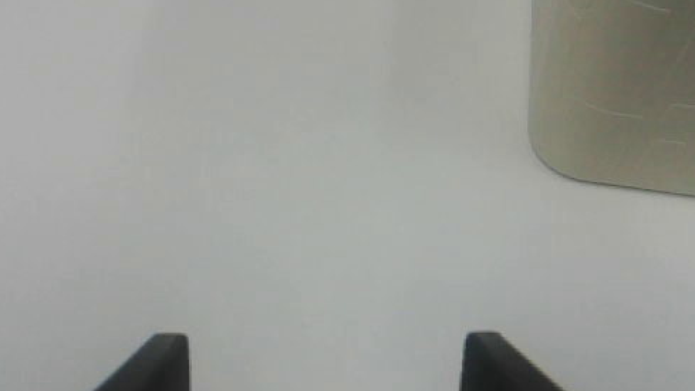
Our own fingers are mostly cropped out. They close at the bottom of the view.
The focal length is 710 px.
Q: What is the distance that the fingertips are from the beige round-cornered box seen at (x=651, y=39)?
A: ~0.225 metres
